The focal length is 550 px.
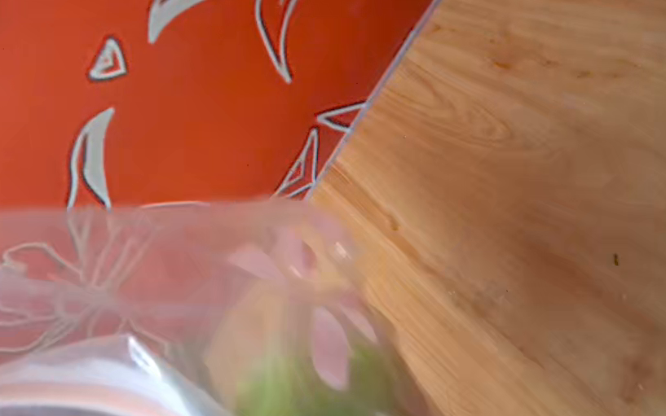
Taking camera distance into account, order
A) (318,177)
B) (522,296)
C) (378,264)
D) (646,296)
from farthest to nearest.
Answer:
(318,177), (378,264), (522,296), (646,296)

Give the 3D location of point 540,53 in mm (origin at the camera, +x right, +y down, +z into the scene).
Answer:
(168, -125, 503)

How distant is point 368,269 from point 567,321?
0.572 feet

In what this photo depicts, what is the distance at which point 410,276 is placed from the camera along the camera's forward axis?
514 millimetres

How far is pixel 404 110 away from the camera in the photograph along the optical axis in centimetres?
57.6

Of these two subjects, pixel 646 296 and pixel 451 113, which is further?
pixel 451 113

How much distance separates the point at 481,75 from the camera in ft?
1.747

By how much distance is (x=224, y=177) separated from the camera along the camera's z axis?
0.611 m

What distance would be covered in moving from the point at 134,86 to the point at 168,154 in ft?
0.266

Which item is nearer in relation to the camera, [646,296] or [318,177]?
[646,296]

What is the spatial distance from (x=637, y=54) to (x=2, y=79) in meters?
0.513

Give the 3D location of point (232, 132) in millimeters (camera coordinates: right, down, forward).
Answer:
(-115, -79, 589)

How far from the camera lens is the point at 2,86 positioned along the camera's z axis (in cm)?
43.6

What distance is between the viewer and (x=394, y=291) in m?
0.517

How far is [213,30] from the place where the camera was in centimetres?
52.3

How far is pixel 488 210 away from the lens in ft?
1.600

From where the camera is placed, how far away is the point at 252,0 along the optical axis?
53.1 cm

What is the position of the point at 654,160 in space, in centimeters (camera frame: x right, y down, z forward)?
(20.9, -3.3, 42.3)

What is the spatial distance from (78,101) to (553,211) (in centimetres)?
41.3

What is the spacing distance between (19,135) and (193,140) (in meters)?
0.176

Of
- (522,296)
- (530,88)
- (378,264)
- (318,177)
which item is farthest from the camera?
(318,177)

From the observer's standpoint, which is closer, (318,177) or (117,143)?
(117,143)

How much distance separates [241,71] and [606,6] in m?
0.320
